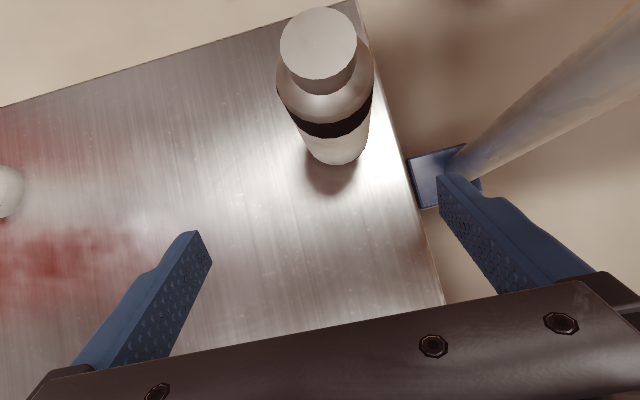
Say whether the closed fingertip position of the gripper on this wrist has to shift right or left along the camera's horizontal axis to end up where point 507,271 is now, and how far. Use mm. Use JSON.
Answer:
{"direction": "right", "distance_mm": 54}

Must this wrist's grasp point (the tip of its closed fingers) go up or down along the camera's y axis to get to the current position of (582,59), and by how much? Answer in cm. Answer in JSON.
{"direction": "up", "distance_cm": 6.9}

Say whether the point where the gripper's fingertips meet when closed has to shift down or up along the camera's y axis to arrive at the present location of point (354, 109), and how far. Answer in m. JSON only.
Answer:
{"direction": "up", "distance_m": 0.070}

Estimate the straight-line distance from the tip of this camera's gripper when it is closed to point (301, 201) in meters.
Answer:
0.200

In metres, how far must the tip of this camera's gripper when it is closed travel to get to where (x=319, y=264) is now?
0.197

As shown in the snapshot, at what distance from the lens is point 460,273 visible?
0.399 meters

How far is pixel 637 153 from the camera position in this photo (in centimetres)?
39.2

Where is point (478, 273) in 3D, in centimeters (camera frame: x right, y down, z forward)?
(19.3, 9.0, 39.7)

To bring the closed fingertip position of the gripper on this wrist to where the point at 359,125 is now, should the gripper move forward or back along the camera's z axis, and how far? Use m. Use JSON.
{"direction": "forward", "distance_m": 0.101}

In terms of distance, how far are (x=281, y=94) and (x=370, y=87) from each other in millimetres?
60

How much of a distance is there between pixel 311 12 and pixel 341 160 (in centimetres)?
15.6

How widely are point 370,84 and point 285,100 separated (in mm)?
58

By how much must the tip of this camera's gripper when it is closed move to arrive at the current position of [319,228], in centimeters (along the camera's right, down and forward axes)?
(0.1, 2.0, 19.3)

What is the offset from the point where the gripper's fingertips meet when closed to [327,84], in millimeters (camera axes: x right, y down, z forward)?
(6, -78, 40)

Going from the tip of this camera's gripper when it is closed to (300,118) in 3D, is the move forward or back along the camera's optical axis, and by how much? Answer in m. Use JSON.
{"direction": "forward", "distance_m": 0.072}

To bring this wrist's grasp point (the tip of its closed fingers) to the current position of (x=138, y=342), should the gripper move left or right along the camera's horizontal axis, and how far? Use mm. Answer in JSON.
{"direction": "left", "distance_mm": 55}

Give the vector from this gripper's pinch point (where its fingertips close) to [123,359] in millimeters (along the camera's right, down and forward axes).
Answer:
(-55, 35, -60)

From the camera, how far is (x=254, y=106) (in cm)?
37.0

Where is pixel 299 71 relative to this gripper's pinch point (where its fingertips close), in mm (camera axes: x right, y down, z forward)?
(-11, -84, 34)

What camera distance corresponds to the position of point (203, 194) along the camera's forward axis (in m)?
0.365
